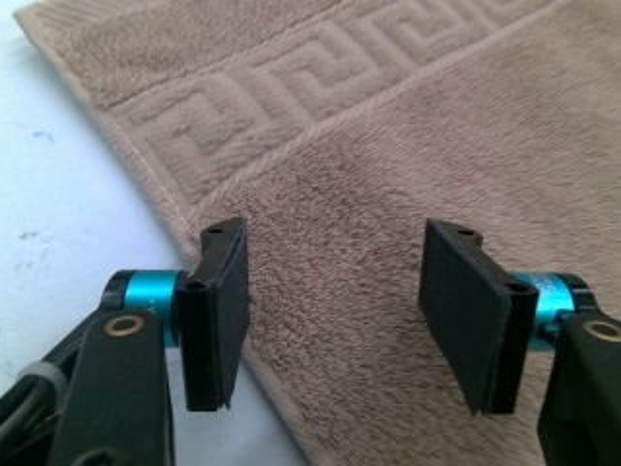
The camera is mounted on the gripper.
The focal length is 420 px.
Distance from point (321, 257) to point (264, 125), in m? 0.049 metres
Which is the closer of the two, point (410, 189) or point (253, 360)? point (253, 360)
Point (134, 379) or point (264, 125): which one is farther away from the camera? point (264, 125)
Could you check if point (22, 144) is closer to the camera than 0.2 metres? yes
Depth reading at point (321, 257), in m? 0.118 metres
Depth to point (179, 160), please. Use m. 0.128 metres
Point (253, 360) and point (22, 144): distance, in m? 0.097 metres
